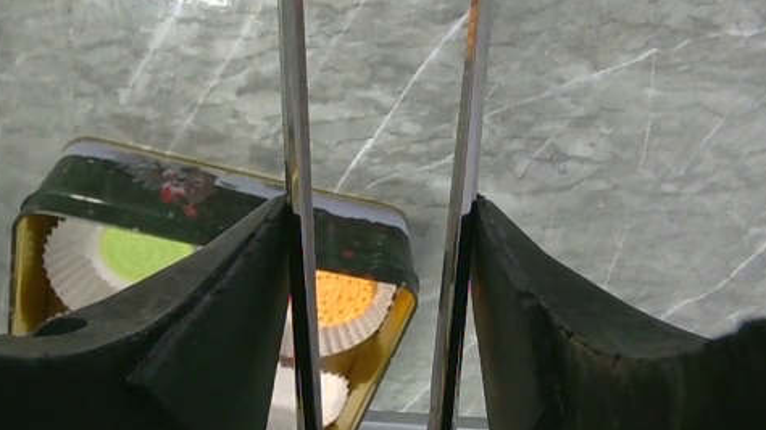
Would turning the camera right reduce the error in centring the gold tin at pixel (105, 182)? No.
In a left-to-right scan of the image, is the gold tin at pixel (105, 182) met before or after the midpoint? Before.
